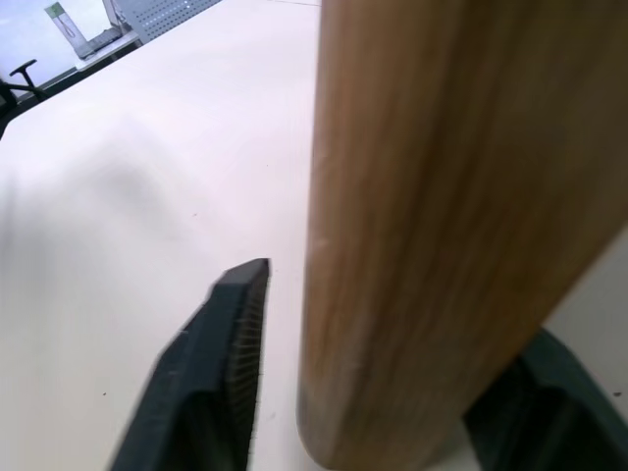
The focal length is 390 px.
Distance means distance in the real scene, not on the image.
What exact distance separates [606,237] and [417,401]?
38 millimetres

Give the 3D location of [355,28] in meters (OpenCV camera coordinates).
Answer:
(0.005, -0.024, 0.045)

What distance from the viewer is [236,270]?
0.088 m

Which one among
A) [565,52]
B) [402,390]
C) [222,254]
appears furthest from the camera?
[222,254]

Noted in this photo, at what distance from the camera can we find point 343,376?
0.211 ft

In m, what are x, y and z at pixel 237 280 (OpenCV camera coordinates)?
(-0.014, 0.009, 0.078)

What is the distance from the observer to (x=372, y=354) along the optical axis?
0.060m

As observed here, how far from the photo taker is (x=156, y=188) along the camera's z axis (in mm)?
226

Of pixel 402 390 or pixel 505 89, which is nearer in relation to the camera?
pixel 505 89

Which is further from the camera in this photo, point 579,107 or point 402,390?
point 402,390

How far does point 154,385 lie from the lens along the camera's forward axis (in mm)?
61

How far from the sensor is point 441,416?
6.9 centimetres

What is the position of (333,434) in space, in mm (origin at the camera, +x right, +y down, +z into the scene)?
(5, 39, 76)

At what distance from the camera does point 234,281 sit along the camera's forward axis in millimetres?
78

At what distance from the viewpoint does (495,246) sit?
5.2 cm

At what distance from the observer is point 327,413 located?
0.239ft

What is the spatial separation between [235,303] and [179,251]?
0.364 ft

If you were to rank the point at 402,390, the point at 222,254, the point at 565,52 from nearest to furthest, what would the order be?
the point at 565,52 < the point at 402,390 < the point at 222,254

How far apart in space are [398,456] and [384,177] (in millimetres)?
61

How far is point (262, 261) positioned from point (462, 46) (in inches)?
2.49

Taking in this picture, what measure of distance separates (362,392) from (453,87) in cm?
4.9

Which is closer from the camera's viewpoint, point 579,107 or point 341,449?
point 579,107
